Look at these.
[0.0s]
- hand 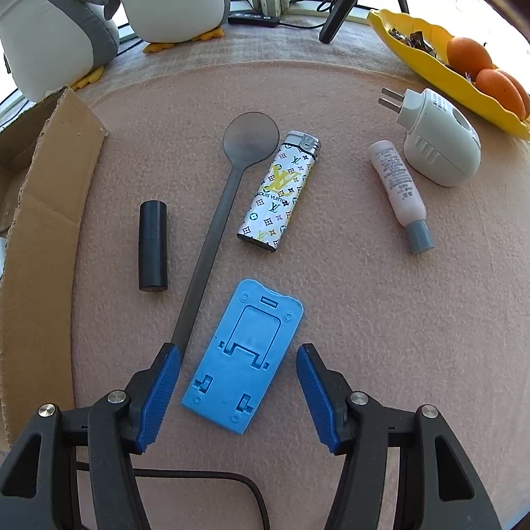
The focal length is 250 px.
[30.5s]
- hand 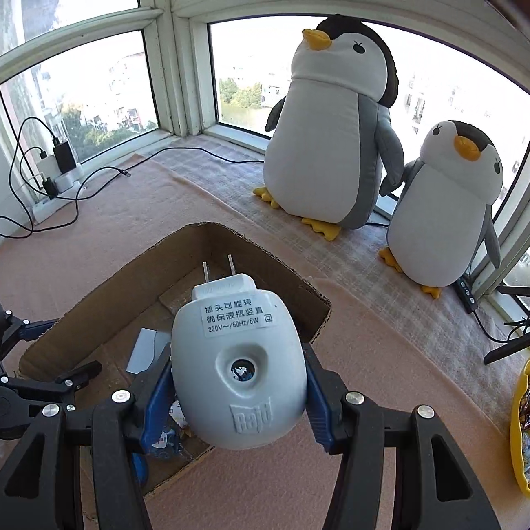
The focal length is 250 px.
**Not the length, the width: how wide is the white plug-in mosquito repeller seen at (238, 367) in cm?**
4.9

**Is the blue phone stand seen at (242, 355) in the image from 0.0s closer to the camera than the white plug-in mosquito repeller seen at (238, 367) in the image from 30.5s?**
no

